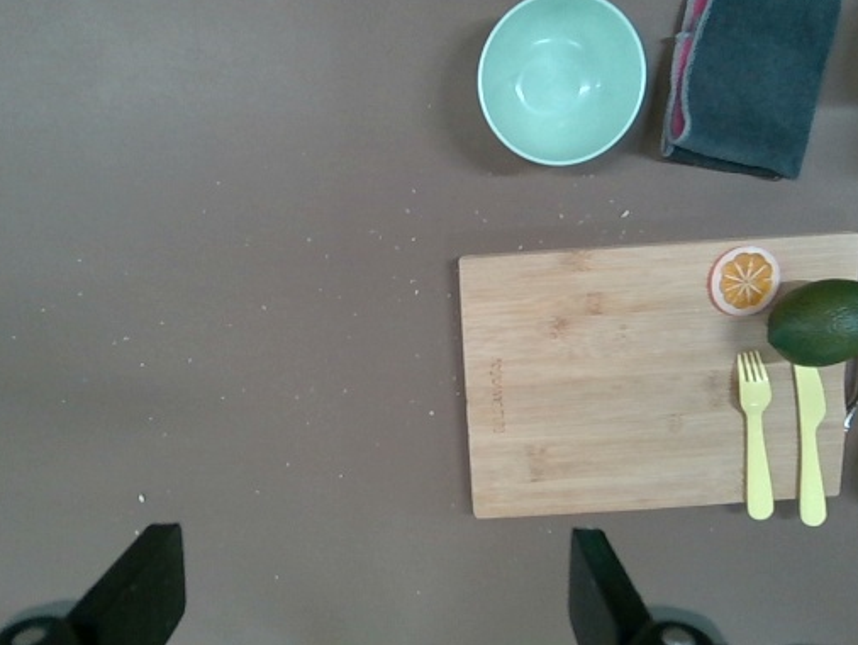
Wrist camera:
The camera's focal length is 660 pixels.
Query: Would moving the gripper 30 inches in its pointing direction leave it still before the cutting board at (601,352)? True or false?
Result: false
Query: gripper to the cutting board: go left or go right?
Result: right
